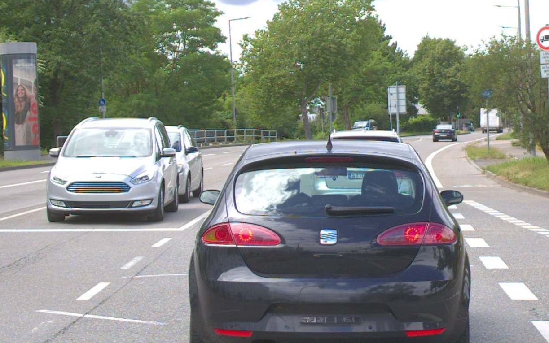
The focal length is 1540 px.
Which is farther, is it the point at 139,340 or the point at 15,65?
the point at 15,65

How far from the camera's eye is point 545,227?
937 inches

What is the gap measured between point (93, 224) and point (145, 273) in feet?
27.6

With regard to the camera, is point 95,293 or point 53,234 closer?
point 95,293

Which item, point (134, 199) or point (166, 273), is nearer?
point (166, 273)

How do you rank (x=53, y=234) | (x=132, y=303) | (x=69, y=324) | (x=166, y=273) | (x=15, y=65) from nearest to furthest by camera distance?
(x=69, y=324), (x=132, y=303), (x=166, y=273), (x=53, y=234), (x=15, y=65)

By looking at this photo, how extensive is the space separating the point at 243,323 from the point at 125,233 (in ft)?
47.2

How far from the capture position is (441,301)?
8.64m

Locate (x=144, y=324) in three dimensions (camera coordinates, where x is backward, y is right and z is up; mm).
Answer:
(-12351, -1039, -1215)

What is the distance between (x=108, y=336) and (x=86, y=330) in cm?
36

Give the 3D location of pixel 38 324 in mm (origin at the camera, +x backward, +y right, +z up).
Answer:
(-12435, -1891, -1224)

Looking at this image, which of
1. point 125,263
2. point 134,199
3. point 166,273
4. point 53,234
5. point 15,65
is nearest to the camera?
point 166,273

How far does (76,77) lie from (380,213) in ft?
234

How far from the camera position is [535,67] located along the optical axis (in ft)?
128

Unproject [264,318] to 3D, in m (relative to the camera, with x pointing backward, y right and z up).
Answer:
(-8.51, -0.05, -0.81)

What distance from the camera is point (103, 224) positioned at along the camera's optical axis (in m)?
24.9

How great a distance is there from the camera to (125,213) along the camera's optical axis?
79.6ft

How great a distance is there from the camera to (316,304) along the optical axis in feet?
27.8

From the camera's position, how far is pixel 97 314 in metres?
13.0

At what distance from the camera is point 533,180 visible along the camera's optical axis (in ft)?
121

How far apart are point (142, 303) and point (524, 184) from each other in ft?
79.7

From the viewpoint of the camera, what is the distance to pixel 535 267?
17.3 metres

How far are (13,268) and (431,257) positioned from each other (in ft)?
31.8
